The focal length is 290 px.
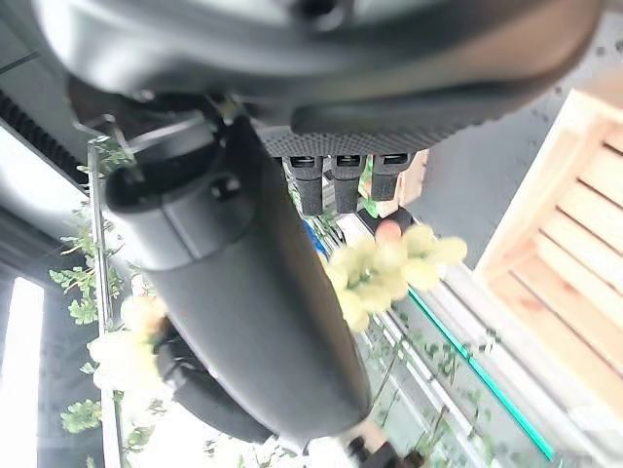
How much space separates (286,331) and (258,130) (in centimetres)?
4.6

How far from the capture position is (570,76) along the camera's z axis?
0.369m

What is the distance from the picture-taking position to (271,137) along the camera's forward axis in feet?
0.226

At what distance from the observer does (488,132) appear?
0.525 m

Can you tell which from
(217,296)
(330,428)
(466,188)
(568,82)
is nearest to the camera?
(217,296)

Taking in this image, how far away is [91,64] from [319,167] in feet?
0.294

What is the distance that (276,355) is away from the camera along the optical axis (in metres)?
0.072

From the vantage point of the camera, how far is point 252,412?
0.279 feet

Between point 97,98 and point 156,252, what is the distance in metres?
0.028

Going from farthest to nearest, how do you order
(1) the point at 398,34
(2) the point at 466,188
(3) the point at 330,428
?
(2) the point at 466,188
(3) the point at 330,428
(1) the point at 398,34

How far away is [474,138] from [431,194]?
0.241 m

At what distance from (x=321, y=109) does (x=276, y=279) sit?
3.5 cm

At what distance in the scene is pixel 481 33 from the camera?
0.040 meters

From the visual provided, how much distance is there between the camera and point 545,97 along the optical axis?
0.407 m

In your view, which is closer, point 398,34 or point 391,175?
point 398,34

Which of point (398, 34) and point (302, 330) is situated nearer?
point (398, 34)

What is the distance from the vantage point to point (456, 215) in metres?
0.751

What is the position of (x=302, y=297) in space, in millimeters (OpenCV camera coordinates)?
(-2, 13, 70)

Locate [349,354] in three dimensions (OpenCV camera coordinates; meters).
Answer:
(0.012, 0.034, 0.090)

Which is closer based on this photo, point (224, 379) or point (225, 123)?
point (225, 123)

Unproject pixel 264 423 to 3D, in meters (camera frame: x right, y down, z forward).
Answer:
(-0.014, 0.054, 0.088)

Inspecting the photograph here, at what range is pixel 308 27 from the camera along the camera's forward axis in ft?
0.124

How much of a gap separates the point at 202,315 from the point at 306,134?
46mm
